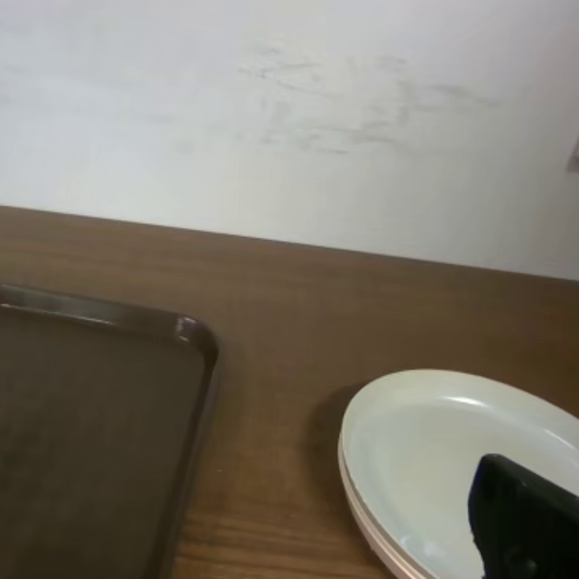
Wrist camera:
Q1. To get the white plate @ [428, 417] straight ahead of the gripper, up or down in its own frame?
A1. down

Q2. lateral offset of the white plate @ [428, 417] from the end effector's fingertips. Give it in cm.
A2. right: 14.4 cm

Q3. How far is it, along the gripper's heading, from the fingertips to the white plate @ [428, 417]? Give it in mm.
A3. 220 mm

